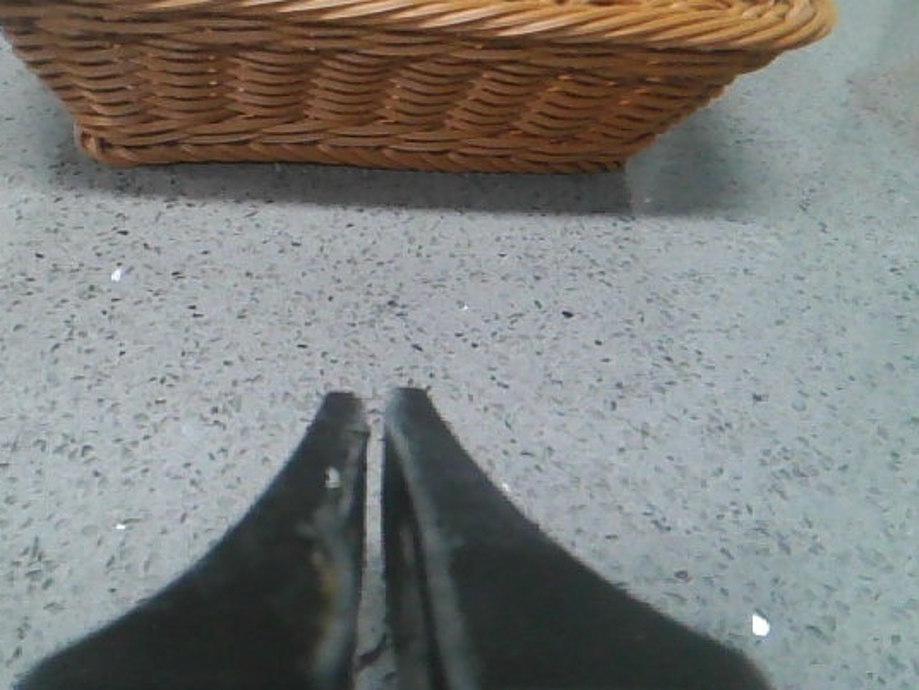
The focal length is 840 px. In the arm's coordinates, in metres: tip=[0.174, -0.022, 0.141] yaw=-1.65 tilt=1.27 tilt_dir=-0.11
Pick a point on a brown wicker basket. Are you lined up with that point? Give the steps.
Brown wicker basket: at (372, 45)
Spot straight below the gripper: (336, 636)
Error right in the image ~ -0.001 m
Error up in the image ~ 0.123 m
Image right, in the arm's axes = (cos(yaw), sin(yaw)) = (cos(-1.65), sin(-1.65)) = (-0.079, -0.997)
Image up, in the arm's axes = (-sin(yaw), cos(yaw)) = (0.997, -0.079)
Move = error right * image right + error up * image up = -0.001 * (-0.079, -0.997) + 0.123 * (0.997, -0.079) = (0.123, -0.009) m
Goal = tip + move = (0.174, -0.022) + (0.123, -0.009) = (0.297, -0.031) m
Length of the move = sqrt(0.123**2 + (-0.009)**2) = 0.123 m
Lined up (within 0.02 m)? 0.123 >= 0.02, so no
